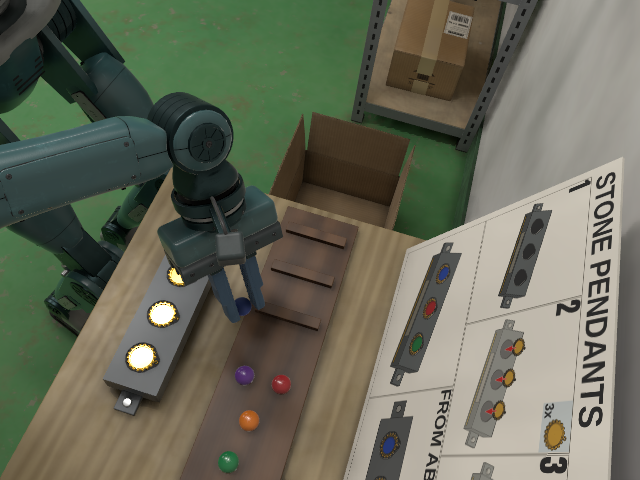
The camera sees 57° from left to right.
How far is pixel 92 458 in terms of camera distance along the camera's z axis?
61.7 centimetres

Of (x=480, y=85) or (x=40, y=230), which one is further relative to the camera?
(x=480, y=85)

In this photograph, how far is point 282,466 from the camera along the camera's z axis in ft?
2.039

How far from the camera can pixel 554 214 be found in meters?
0.577

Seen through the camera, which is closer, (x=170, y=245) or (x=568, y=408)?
(x=568, y=408)

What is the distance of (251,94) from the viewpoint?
1.994 metres

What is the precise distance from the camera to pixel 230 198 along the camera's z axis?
1.766 ft

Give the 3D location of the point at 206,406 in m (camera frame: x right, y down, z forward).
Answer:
(-0.126, 0.186, 0.655)

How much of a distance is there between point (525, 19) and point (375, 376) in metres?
1.179

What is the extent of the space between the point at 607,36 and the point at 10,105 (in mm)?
948

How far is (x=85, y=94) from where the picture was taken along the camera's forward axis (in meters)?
1.071

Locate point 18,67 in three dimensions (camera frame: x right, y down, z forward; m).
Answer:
(-0.470, -0.269, 0.916)

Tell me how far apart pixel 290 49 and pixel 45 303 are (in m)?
1.226

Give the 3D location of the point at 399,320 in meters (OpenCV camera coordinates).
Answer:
(0.095, 0.096, 0.700)

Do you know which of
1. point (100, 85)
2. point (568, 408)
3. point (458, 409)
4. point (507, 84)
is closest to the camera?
point (568, 408)

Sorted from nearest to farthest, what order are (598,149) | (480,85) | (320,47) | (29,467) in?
(29,467) → (598,149) → (480,85) → (320,47)

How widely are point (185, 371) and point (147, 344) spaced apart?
53mm

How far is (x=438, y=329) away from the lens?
629mm

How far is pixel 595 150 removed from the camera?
0.760m

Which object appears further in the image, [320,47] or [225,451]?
[320,47]

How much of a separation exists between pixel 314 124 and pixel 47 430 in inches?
45.03

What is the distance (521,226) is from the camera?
60.9cm

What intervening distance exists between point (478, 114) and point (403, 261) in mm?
1165
